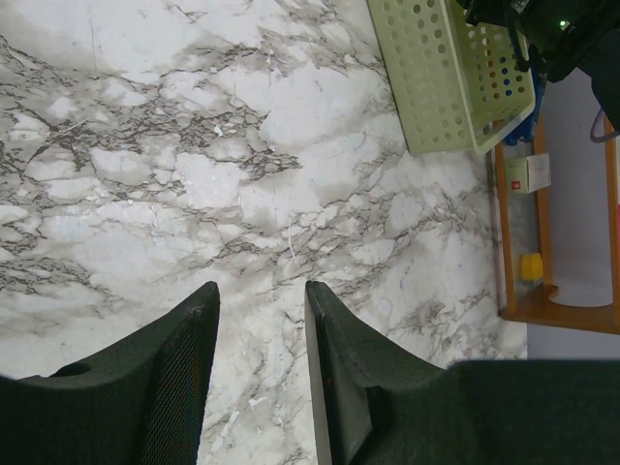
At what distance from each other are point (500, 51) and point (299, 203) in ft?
1.285

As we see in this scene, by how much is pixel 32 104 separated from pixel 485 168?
2.014ft

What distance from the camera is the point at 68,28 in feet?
0.817

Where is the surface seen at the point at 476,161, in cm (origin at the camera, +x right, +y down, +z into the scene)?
(24.8, -10.7, 64.7)

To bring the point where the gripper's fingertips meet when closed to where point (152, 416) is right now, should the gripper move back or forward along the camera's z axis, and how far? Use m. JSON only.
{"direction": "back", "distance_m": 0.078}

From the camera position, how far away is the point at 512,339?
74.0 cm

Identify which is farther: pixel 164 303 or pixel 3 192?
pixel 164 303

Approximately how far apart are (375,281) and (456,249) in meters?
0.192

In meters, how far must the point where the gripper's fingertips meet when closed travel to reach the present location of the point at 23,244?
0.170

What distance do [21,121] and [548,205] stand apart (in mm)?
824

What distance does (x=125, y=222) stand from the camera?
273 millimetres

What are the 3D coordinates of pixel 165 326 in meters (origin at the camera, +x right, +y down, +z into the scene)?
(-0.035, 0.023, 0.098)

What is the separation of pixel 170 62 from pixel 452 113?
0.967 feet

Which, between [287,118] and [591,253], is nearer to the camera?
[287,118]

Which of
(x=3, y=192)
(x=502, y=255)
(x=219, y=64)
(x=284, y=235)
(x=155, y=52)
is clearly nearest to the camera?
(x=3, y=192)

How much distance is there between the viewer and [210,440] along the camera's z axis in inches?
12.44

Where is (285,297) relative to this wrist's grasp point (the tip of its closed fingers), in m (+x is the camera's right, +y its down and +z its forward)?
(-0.005, 0.038, 0.225)

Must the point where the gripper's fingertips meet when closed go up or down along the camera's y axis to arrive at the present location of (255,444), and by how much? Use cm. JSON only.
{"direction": "down", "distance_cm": 15.7}

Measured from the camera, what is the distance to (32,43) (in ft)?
0.771

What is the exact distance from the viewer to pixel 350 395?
0.066 metres

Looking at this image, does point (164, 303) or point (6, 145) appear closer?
point (6, 145)

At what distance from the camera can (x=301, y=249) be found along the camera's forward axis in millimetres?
388

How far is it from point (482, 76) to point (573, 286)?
435mm

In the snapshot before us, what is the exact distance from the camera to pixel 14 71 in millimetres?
228

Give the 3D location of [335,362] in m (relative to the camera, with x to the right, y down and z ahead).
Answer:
(0.005, 0.026, 0.084)

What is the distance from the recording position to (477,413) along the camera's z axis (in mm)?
33

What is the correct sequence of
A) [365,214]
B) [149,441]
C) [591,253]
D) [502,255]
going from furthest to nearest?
1. [591,253]
2. [502,255]
3. [365,214]
4. [149,441]
